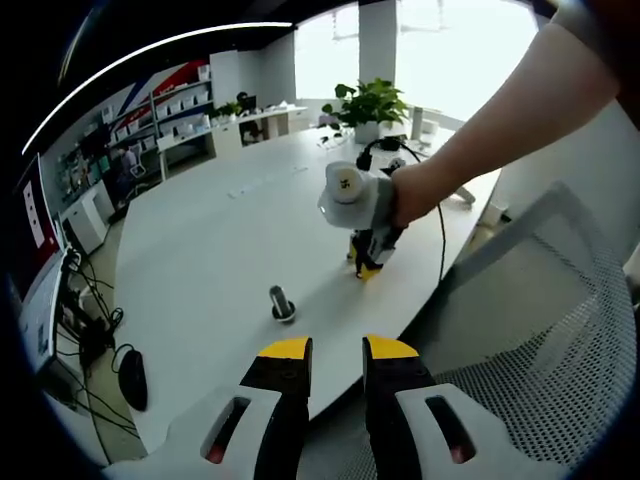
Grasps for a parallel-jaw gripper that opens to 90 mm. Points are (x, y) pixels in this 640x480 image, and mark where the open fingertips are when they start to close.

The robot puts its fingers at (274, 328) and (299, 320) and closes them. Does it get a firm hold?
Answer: No

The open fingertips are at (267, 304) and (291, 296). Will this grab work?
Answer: Yes

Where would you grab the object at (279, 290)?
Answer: [[261, 313], [301, 299]]

